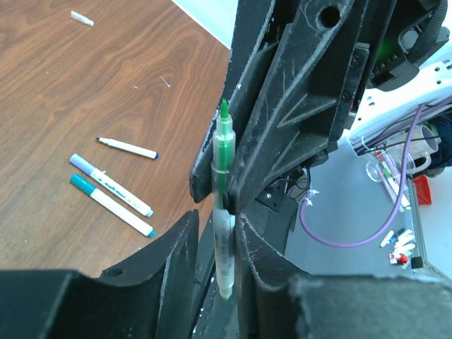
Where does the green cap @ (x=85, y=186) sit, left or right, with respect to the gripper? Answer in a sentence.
The lateral correction needed for the green cap @ (x=85, y=186) is to the left.
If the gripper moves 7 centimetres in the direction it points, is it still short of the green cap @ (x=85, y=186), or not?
yes
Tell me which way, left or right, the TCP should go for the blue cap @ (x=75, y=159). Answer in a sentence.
Relative to the end effector, the blue cap @ (x=75, y=159) falls on the left.
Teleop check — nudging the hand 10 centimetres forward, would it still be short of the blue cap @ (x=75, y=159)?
yes
